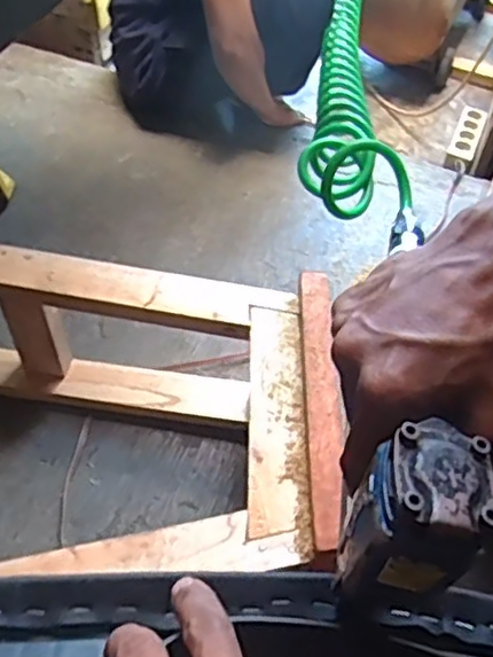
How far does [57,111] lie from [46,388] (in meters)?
0.604

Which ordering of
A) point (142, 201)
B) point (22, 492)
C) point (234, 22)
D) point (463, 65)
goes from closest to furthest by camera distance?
point (22, 492) → point (234, 22) → point (142, 201) → point (463, 65)

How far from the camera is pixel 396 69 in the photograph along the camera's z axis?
63.22 inches

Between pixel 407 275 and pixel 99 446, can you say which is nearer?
pixel 407 275

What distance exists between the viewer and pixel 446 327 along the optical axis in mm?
319

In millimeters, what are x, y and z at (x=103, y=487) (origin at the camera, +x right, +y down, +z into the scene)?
(-171, 190, 899)

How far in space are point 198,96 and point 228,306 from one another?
65.4 cm

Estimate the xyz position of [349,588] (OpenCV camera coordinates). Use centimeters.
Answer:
(4.8, 12.0, 34.6)

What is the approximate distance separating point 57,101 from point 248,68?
410mm

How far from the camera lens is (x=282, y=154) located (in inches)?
50.32

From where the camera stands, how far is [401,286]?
1.122 ft

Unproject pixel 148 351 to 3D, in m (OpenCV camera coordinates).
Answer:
(-0.140, 0.030, 1.040)

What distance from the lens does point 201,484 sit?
0.907 metres

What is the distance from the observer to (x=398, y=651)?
0.364 m

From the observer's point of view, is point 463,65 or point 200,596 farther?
point 463,65

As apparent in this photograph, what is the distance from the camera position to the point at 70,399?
0.938 m

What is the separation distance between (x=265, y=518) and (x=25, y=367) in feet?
1.487

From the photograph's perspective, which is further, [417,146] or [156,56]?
[417,146]

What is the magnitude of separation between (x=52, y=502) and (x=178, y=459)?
155mm

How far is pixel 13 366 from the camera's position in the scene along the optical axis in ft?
3.136

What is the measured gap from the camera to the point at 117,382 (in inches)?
37.49

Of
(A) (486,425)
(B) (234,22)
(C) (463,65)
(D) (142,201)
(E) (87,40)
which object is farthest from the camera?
(C) (463,65)

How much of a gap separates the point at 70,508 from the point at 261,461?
329 mm
